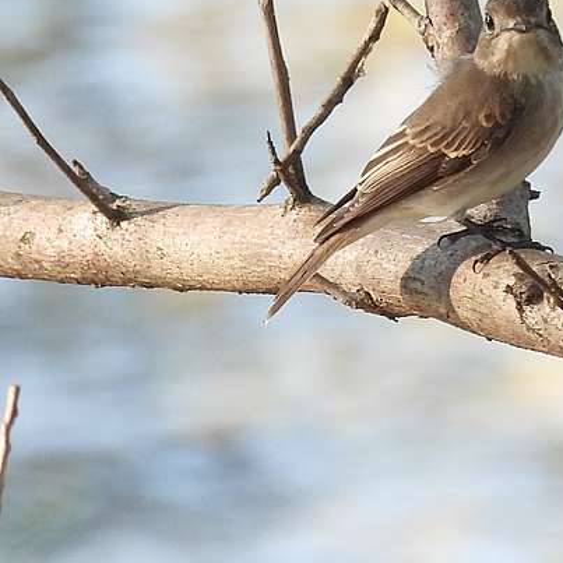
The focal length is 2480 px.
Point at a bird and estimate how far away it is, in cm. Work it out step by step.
Location: (460, 134)
Endpoints: (264, 322), (560, 37)
Size in pixels = sqrt((560 - 264)^2 + (322 - 37)^2) = 411 px
Physical size: about 12.0 cm
Distance = focal length * physical size / size in pixels = 2480 * 12.0 / 411 = 72.4 cm
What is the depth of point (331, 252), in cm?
60.7
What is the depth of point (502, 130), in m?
0.721
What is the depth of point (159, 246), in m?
0.624
